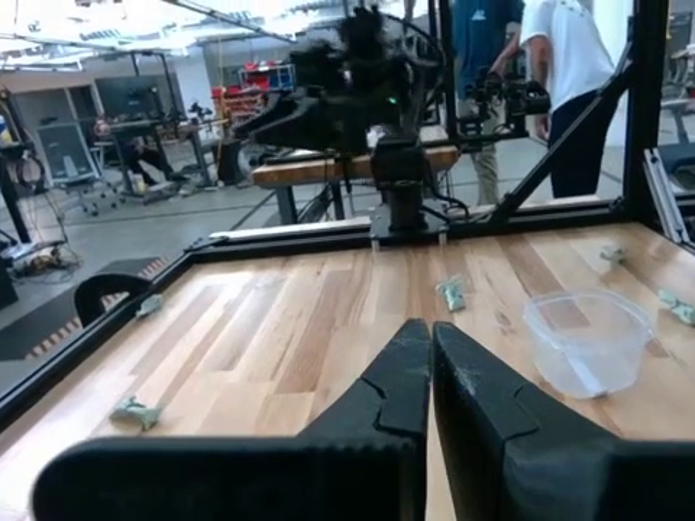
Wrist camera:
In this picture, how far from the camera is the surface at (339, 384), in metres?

0.423

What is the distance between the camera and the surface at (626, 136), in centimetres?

69.4

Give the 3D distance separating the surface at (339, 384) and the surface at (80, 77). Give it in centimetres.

529.1

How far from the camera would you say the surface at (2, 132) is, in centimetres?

407.5

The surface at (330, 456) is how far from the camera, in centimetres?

3.5

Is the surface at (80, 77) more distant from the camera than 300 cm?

yep

